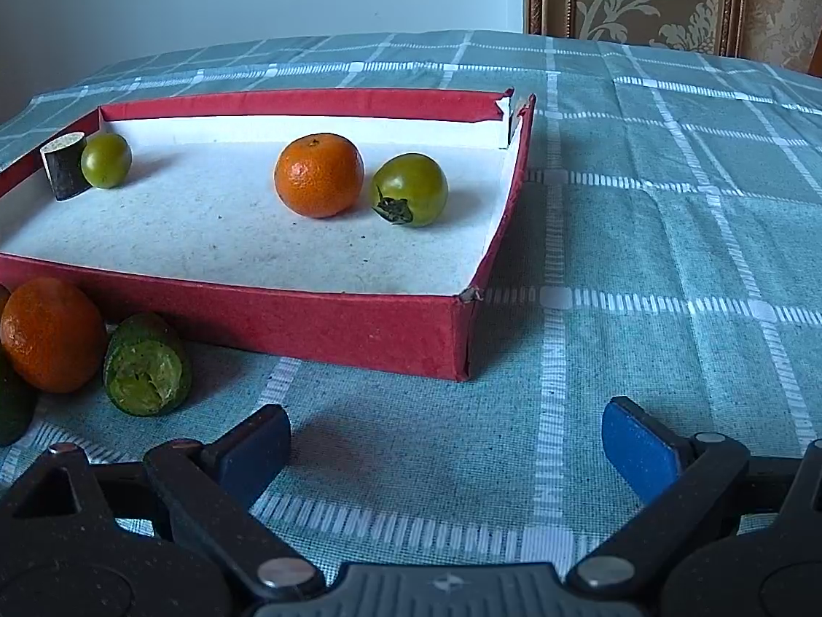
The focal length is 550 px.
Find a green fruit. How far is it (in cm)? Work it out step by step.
Pixel: (409, 188)
Endpoints: (369, 189), (447, 189)
Size in pixels = 447 - 369 = 78 px
Actual size: about 3.4 cm
Depth = focal length * actual size / size in pixels = 550 * 3.4 / 78 = 24.0 cm
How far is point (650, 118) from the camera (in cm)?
36.5
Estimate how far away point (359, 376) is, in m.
0.176
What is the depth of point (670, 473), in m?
0.093
